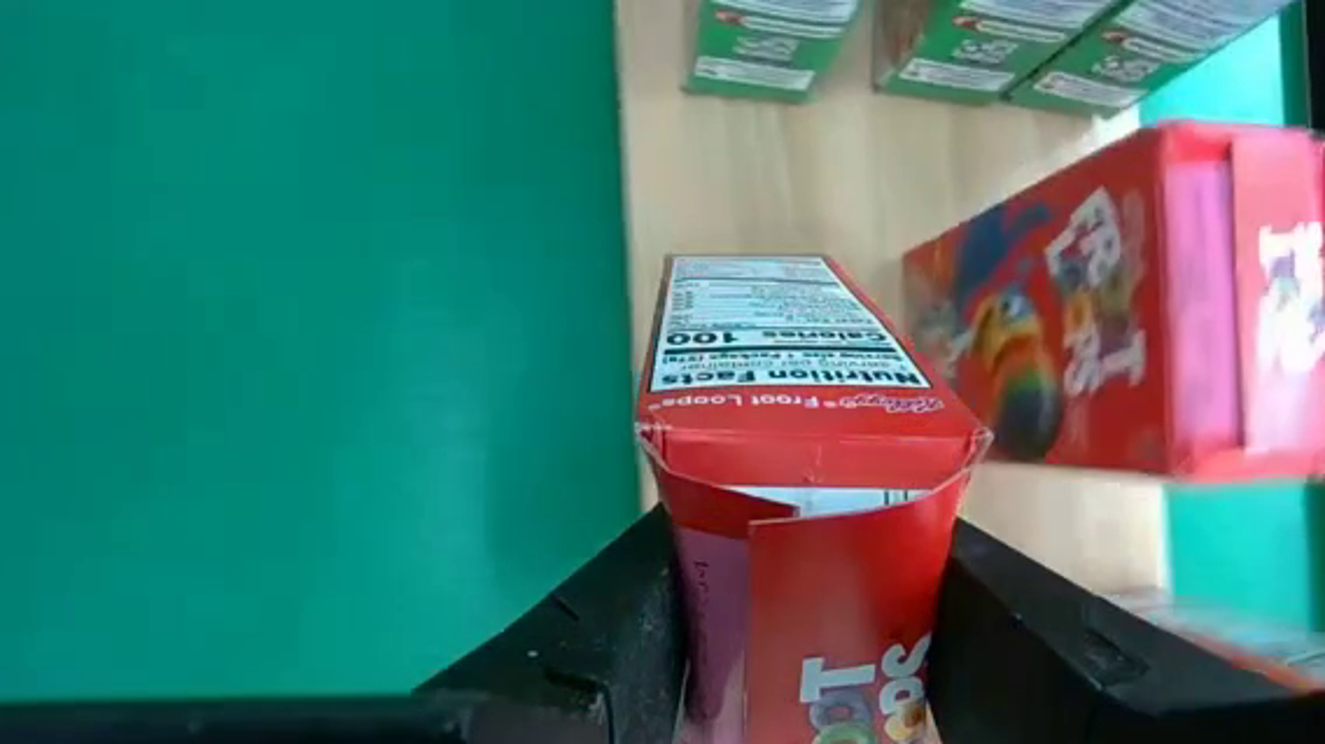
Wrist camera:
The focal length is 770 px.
Before I do anything, I need to know how wide the red box located at (1116,302) is.
(a) 2.7 inches (b) 0.8 inches (c) 1.8 inches (d) 1.2 inches
a

